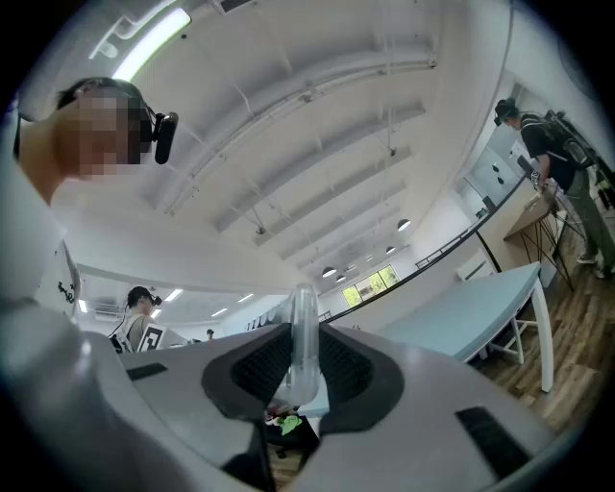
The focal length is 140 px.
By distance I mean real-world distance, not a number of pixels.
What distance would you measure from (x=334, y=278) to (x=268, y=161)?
19.505 feet

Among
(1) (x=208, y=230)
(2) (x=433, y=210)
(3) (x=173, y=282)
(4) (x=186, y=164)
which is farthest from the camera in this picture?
(2) (x=433, y=210)

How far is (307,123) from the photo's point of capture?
73.73 inches

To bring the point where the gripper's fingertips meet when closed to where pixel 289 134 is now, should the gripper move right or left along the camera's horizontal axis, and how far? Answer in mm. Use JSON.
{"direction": "left", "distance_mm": 262}

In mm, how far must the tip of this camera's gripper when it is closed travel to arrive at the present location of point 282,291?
4505

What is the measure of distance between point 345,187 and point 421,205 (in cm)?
306.2

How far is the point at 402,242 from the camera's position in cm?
636.4

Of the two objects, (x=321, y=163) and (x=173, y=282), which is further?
(x=321, y=163)

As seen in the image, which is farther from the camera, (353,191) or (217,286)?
(353,191)

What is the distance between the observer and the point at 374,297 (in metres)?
1.107

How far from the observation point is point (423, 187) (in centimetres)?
362.6

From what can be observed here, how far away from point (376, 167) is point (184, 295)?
7.231 meters

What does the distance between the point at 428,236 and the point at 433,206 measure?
155.8 centimetres

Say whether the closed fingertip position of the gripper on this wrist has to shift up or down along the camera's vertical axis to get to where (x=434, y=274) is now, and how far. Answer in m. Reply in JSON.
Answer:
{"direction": "down", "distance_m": 0.140}

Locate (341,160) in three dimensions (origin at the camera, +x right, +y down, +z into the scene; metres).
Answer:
(0.772, -1.984, 2.860)

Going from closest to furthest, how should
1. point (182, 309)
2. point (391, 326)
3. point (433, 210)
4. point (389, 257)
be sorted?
point (391, 326), point (433, 210), point (182, 309), point (389, 257)

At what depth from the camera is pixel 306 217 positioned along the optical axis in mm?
3960

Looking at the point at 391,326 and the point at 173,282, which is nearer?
the point at 391,326

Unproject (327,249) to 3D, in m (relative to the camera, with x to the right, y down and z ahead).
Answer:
(0.841, -0.048, 5.886)

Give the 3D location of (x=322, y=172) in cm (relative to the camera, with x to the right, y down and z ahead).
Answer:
(34.6, -172.2, 295.4)

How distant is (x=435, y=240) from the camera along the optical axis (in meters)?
4.322

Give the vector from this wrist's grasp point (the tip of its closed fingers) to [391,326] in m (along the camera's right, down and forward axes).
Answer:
(0.646, 0.517, 0.821)

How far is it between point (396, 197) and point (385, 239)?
8.410 ft

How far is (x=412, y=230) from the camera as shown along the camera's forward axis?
5472mm

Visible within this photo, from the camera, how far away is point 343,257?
6.717 m

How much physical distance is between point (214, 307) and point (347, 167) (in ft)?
22.163

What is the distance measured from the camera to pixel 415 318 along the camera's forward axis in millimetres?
821
